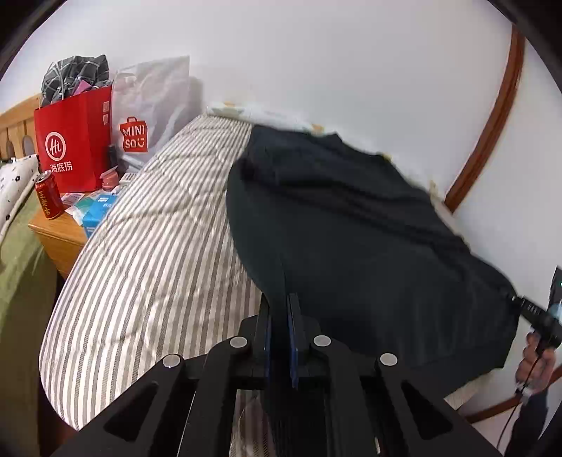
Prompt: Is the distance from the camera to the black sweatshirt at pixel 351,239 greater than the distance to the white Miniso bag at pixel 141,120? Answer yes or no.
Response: no

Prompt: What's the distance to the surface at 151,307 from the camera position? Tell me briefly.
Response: The surface at 151,307 sits about 0.145 metres away.

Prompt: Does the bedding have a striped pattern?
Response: Yes, the bedding is striped.

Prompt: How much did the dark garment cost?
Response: Can't tell from the photo.

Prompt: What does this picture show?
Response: A dark garment is spread over a bed, with shopping bags and a can on a small wooden surface to the left and part of a hand at the right edge.

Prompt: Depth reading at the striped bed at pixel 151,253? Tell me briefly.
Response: About 0.177 metres.

